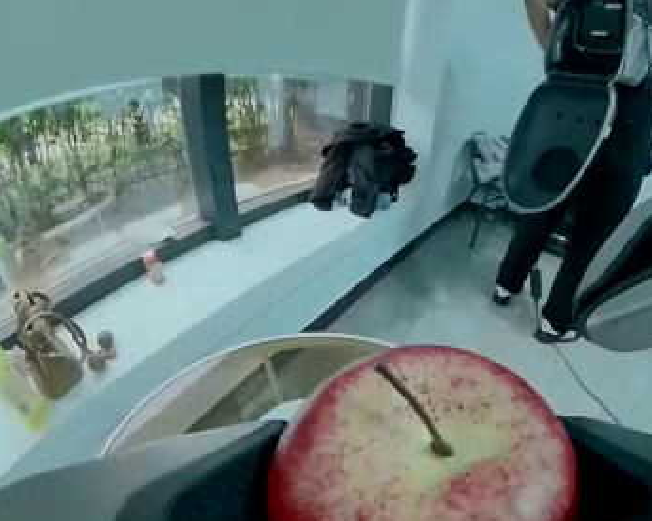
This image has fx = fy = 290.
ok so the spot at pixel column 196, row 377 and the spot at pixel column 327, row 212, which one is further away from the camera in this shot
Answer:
That's the spot at pixel column 327, row 212.
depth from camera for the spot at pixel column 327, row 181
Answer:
About 1.270 m.
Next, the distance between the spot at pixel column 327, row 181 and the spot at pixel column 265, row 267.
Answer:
Best guess: 0.550 m.
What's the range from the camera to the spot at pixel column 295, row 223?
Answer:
1.150 m from the camera.
